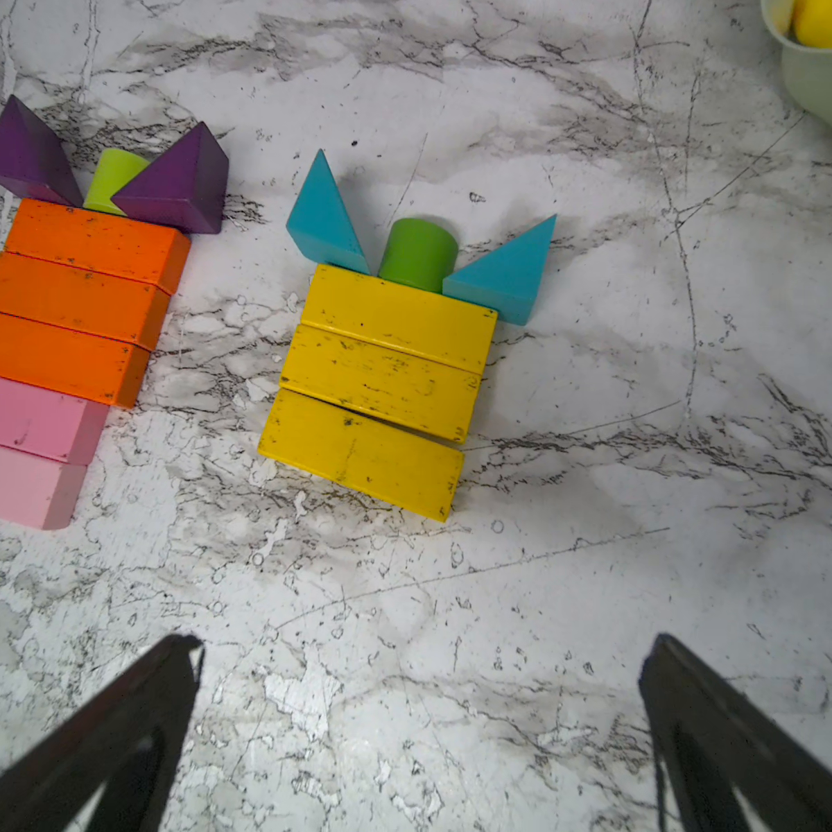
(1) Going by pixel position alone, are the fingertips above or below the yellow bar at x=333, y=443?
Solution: below
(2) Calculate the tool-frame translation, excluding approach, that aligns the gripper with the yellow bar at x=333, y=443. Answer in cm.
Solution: left by 4.1cm, then down by 2.0cm
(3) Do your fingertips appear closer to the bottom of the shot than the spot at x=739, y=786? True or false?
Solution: false
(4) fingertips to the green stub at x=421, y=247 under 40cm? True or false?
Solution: true
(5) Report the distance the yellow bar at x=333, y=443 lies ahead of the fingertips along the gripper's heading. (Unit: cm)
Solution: 11.8cm
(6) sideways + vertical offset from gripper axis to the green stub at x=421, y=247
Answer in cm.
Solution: left by 0.3cm, then up by 5.1cm
